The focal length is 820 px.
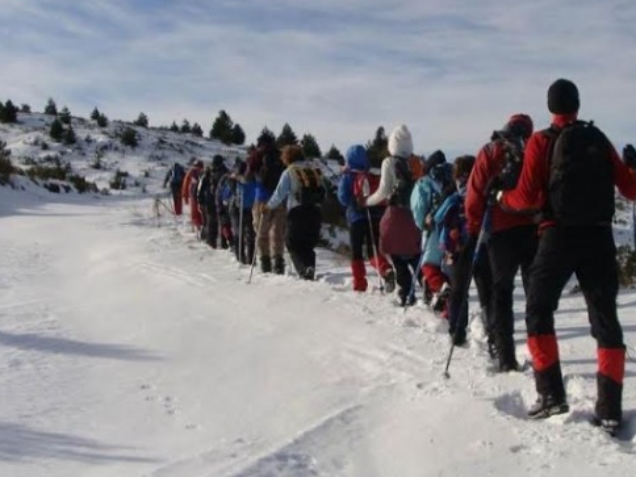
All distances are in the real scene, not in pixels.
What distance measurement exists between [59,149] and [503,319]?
33.1 metres

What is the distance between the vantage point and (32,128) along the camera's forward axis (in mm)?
40385

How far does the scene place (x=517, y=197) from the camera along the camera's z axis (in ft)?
16.7

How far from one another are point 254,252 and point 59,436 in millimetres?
7211

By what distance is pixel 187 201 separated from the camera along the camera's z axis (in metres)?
18.2

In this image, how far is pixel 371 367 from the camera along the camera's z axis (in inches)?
252

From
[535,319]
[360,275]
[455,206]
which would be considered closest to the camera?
[535,319]

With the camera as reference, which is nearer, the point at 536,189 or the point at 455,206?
the point at 536,189

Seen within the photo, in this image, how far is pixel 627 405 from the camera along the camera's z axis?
17.1 ft

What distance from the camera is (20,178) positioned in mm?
26526

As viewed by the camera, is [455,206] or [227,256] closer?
[455,206]

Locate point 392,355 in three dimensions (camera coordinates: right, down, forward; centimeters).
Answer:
(61, 95, 672)

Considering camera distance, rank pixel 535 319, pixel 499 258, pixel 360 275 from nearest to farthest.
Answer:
1. pixel 535 319
2. pixel 499 258
3. pixel 360 275

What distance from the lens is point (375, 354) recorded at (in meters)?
6.78

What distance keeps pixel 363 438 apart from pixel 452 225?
274 cm

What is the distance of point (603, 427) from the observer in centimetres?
478

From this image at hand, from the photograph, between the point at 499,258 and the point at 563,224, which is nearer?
the point at 563,224

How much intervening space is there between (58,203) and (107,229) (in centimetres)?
852

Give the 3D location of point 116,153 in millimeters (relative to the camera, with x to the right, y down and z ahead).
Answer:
(-9324, -3976, 38494)

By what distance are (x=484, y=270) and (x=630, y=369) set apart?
1.38m

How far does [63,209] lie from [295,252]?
13.5m

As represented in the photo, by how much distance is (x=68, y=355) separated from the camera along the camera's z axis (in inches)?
267

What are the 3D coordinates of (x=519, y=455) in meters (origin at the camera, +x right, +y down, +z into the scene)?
(1.10, 1.18, 4.48)
